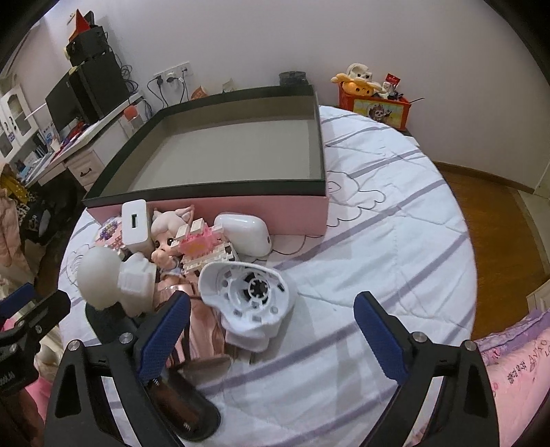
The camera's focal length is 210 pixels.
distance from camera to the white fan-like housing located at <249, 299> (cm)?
around 13.3 centimeters
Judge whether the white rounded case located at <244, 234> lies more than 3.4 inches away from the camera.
yes
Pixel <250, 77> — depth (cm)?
around 89.2 centimeters
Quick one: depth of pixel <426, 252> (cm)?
around 15.0 centimeters
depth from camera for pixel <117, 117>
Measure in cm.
around 77.7 centimeters
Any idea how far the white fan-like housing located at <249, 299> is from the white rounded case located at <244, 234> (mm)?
around 47 millimeters
